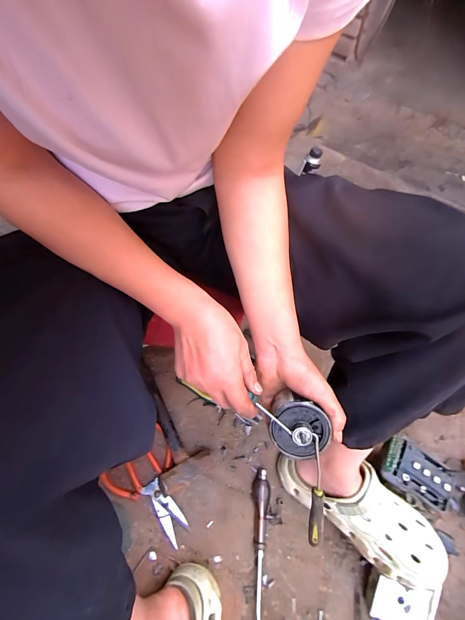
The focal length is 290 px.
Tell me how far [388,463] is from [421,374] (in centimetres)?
31.2

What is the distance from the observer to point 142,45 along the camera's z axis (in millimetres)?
145

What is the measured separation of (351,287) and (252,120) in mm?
189

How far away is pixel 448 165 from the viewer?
1.218m

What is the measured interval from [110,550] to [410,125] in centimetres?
170.1

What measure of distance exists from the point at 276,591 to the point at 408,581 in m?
0.201

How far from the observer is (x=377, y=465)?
54.6cm

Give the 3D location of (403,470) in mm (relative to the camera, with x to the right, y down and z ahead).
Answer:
(305, 286, 557)

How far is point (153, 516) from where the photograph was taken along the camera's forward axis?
525 mm

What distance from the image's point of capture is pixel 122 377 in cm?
27.0

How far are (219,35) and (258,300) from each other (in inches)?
9.77

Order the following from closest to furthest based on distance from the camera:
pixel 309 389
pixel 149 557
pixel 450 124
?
1. pixel 309 389
2. pixel 149 557
3. pixel 450 124

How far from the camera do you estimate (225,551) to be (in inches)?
20.73

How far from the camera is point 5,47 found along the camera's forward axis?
0.137 metres

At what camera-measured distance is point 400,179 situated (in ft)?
3.831

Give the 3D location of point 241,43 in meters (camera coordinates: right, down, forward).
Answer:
(0.004, -0.135, 0.141)

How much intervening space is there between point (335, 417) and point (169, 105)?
332mm

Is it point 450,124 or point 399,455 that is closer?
point 399,455

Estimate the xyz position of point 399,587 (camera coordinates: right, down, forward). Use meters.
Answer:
(0.262, 0.435, 0.501)

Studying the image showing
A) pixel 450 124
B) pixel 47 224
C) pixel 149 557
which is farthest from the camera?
pixel 450 124

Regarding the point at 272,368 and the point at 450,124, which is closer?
the point at 272,368

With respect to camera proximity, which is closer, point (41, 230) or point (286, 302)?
point (41, 230)

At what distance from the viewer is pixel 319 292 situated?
1.133 ft
